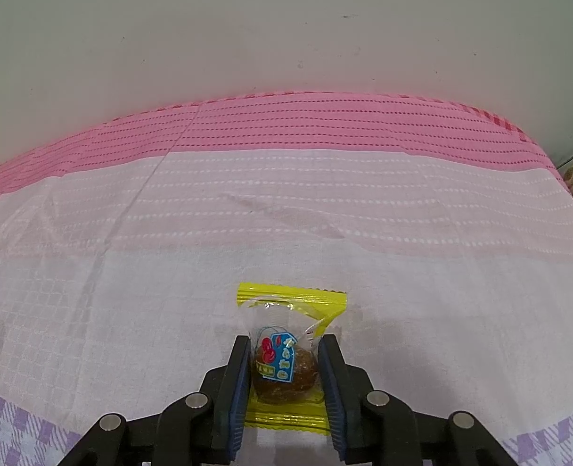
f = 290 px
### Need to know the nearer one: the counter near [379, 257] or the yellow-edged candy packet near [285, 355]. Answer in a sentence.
Comparing how far the counter near [379, 257] and the yellow-edged candy packet near [285, 355] are from the camera, the nearer is the yellow-edged candy packet.

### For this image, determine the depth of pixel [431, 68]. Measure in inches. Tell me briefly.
Measured from the camera, pixel [431, 68] is 13.0 in away.

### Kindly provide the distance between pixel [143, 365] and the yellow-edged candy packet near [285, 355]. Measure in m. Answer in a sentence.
The 3D distance between pixel [143, 365] and the yellow-edged candy packet near [285, 355] comes to 0.077 m.

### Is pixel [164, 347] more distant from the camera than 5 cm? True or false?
true

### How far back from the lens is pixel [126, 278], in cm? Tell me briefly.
Pixel [126, 278] sits 15.5 cm from the camera.

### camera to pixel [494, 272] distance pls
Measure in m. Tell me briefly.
The range from the camera to pixel [494, 272] is 0.153 m.

